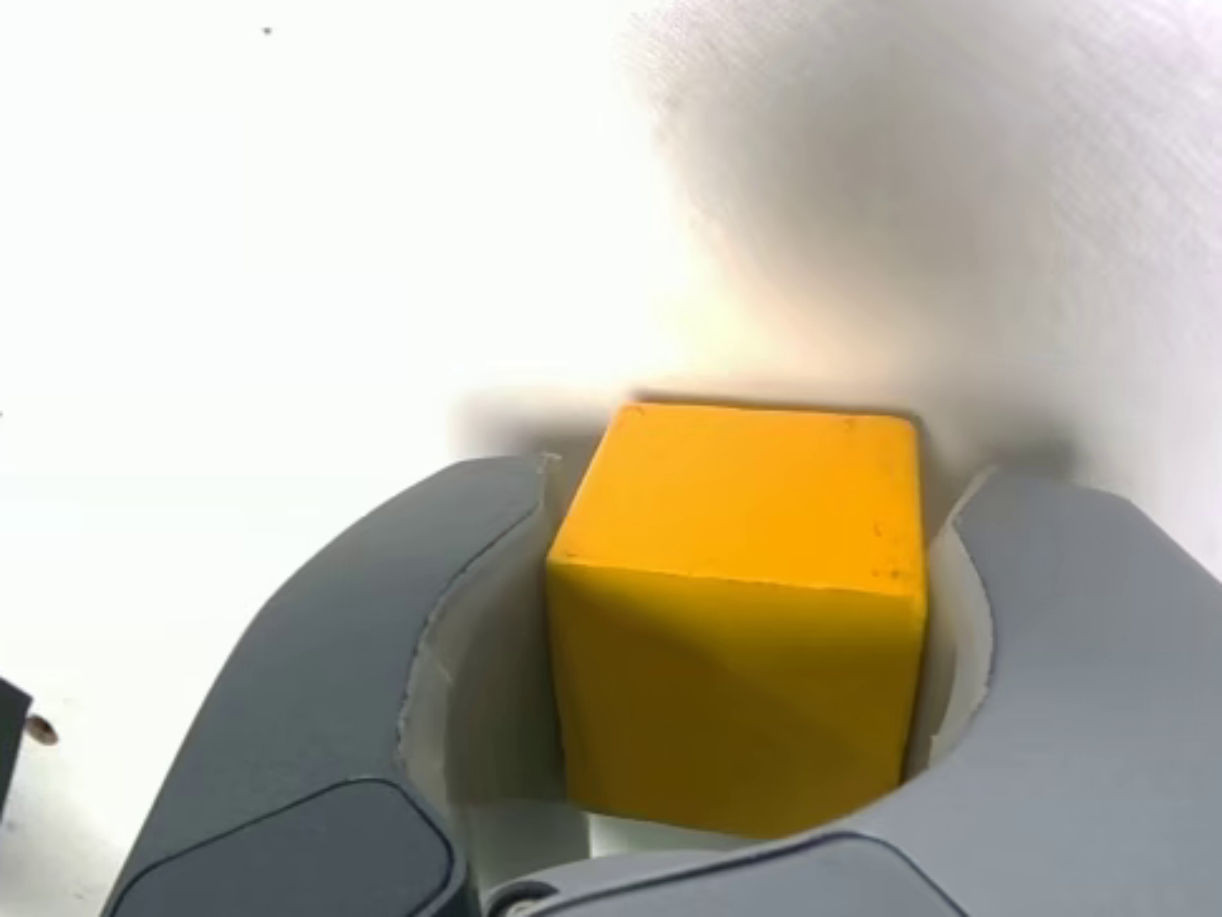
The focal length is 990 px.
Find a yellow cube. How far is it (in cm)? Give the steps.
Position in the image: (736, 615)
Edges: (548, 618), (925, 618)
Size in pixels = 925 − 548 = 377 px
Physical size ≈ 4.0 cm
Depth = focal length × physical size / size in pixels = 990 × 4.0 / 377 = 10.5 cm
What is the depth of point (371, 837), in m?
0.071
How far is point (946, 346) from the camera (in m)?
0.130
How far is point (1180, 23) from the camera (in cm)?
10.6
